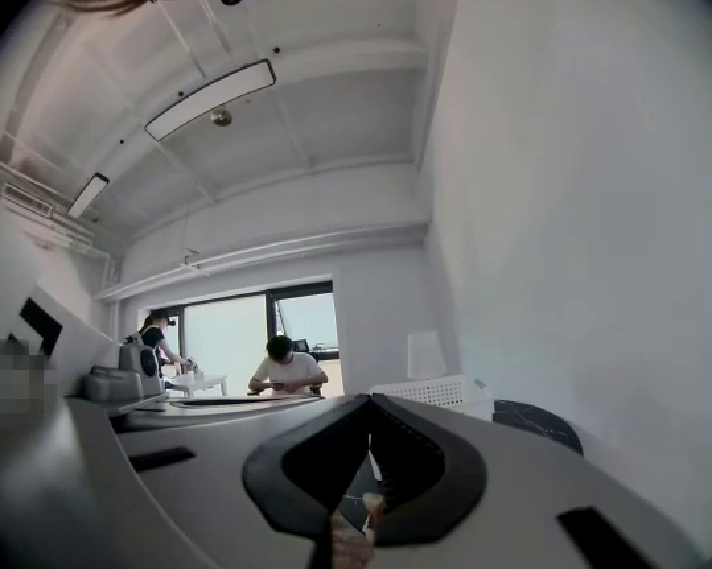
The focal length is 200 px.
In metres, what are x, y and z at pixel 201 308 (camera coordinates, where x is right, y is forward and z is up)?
(-2.412, 2.730, -0.331)

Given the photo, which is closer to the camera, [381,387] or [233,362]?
[381,387]

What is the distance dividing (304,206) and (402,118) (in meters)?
1.50

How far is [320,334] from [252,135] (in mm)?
2513

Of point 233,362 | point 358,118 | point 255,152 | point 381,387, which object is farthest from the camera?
point 233,362

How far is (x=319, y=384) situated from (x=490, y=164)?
6.381 feet

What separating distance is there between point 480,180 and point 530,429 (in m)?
1.07

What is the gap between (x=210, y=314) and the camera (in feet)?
8.79

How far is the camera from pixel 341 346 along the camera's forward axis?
2.03 meters

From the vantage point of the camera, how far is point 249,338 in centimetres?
251.3

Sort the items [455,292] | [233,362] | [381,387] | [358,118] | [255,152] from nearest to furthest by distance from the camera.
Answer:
[381,387], [455,292], [358,118], [255,152], [233,362]

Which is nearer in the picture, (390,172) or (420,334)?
(420,334)

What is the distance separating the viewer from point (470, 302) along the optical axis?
44.19 inches

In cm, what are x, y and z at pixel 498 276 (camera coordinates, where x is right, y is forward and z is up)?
(65.8, 79.6, 4.6)

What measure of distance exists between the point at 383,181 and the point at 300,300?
1784mm

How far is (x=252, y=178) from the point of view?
8.268ft

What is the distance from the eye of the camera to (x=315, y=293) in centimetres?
246.2

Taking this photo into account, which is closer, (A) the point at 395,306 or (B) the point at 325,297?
(A) the point at 395,306

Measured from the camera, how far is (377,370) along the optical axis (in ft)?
6.35

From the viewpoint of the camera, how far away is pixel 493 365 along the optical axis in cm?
87.7

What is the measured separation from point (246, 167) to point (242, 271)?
137.1 cm

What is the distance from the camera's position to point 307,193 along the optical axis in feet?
7.60

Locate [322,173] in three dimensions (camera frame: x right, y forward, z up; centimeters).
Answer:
(-42.9, 236.9, 139.4)
